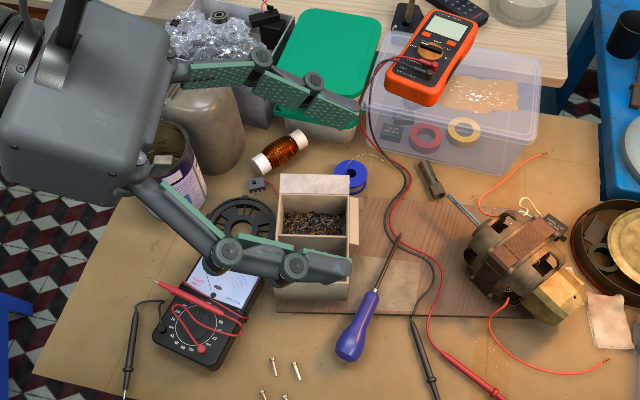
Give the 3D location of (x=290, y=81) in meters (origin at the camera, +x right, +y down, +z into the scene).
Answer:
(-0.020, -0.079, 0.322)

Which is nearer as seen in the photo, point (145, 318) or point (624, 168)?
point (145, 318)

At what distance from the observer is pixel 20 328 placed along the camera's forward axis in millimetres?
1399

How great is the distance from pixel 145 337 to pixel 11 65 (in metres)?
0.517

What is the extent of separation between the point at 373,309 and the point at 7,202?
1.500 meters

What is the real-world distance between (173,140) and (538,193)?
58.5 centimetres

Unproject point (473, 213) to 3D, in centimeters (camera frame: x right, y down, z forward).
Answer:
(24.0, 2.1, 75.1)

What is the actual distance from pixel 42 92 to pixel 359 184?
1.884ft

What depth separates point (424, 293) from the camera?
678 mm

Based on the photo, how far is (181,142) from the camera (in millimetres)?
731

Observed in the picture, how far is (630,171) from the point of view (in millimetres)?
745

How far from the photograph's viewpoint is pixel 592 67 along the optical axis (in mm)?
1796

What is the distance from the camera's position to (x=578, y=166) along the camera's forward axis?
806 millimetres

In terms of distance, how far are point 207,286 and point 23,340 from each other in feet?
3.412

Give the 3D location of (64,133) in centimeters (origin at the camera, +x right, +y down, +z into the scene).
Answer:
(-11.6, -3.0, 21.9)

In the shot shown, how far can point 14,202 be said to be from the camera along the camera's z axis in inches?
64.12

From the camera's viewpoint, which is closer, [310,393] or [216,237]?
[216,237]

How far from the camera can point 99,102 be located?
0.232 metres

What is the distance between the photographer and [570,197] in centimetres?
77.4

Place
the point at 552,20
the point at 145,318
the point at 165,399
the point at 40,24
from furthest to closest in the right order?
the point at 552,20, the point at 145,318, the point at 165,399, the point at 40,24

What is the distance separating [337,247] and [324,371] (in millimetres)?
168

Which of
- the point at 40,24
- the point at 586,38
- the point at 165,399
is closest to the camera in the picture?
the point at 40,24

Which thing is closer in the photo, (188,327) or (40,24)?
(40,24)
